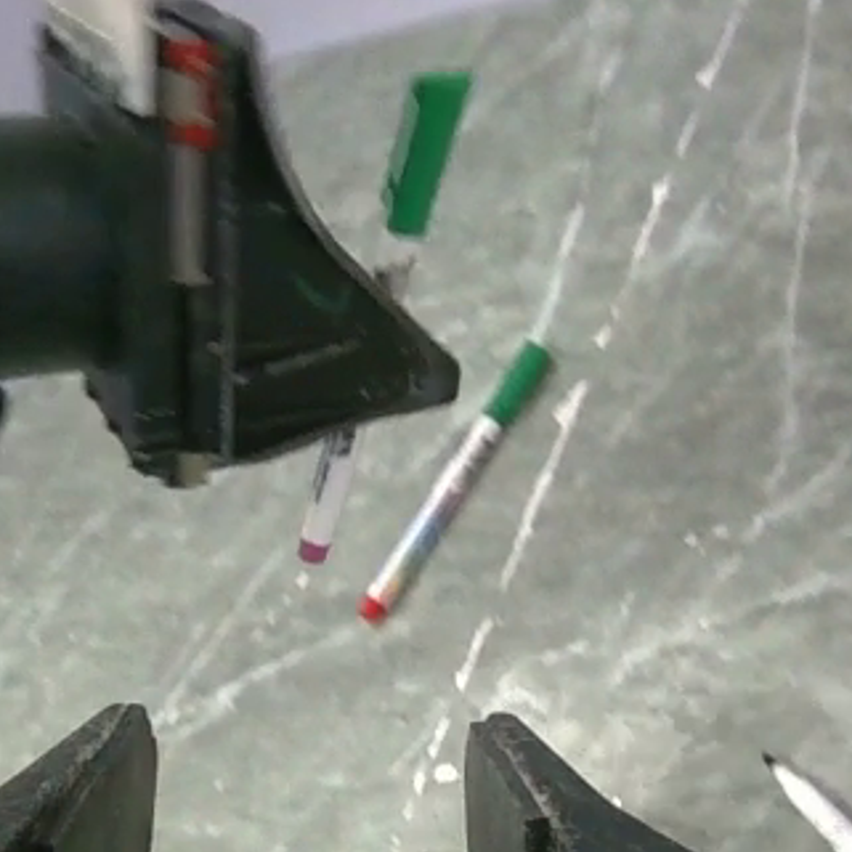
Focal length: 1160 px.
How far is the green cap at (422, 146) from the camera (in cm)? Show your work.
Actual size ≈ 4.0 cm
Endpoints: (397, 235), (445, 72)
Apparent size = √((445 - 397)² + (235 - 72)²) = 170 px
Depth = focal length × actual size / apparent size = 1160 × 4.0 / 170 = 27.3 cm
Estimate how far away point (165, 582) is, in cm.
56.1
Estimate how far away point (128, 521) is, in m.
0.604
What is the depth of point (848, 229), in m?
0.449
